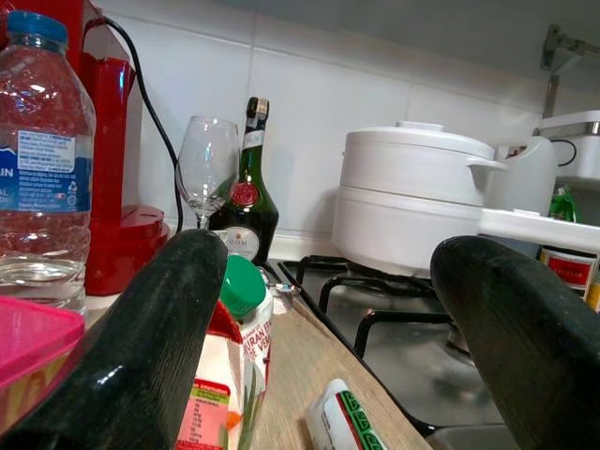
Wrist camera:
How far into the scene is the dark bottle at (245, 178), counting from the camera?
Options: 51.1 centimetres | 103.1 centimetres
51.1 centimetres
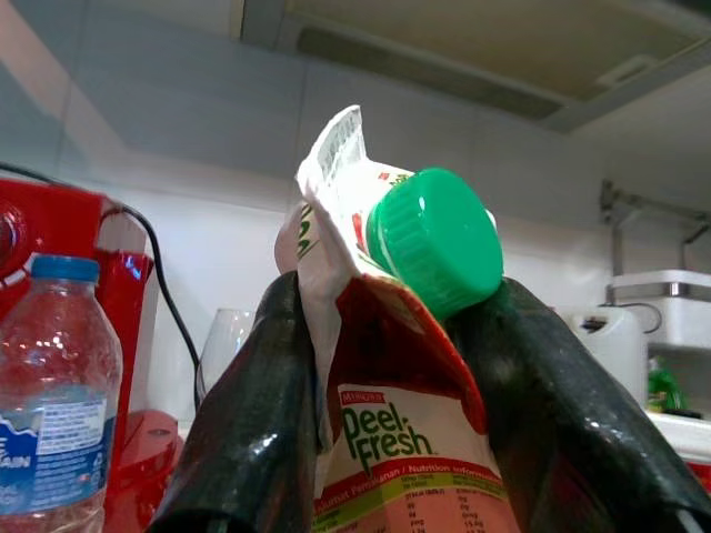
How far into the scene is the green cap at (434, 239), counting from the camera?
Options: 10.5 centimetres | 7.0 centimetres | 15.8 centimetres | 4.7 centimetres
7.0 centimetres
